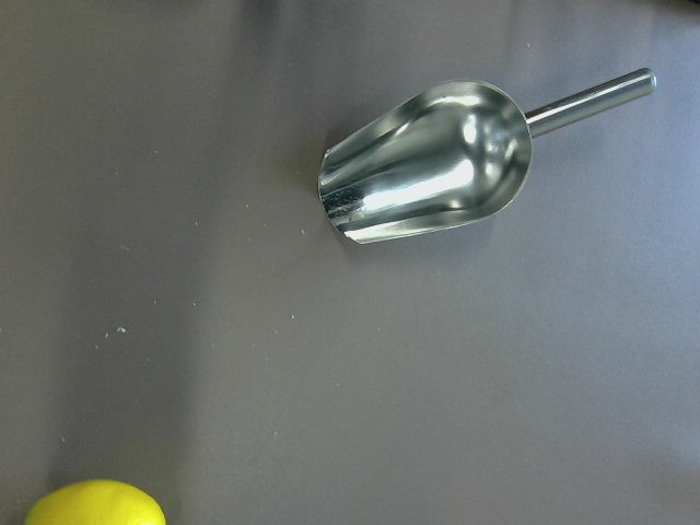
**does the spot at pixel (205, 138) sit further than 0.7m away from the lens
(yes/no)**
no

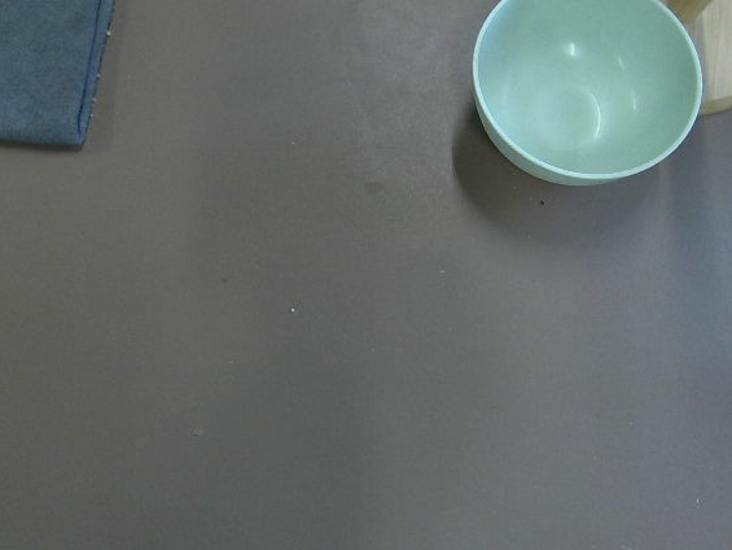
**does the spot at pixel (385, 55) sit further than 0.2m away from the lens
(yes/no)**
yes

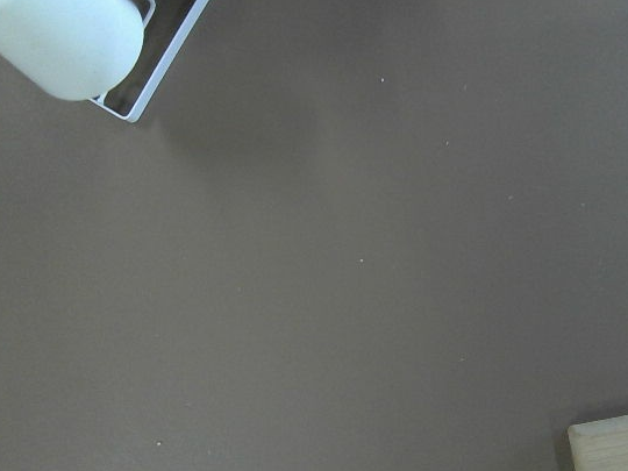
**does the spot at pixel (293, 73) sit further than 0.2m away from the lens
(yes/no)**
yes

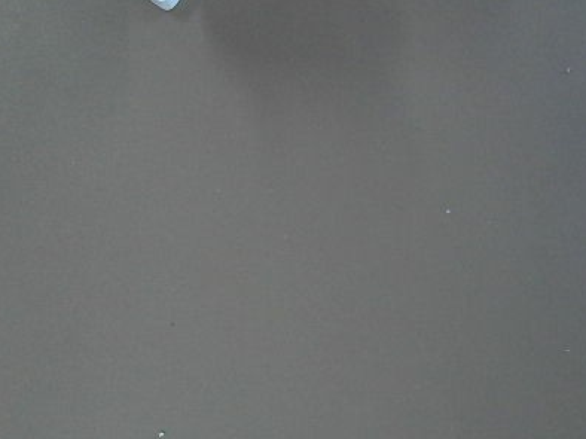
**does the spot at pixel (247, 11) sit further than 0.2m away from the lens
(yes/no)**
yes

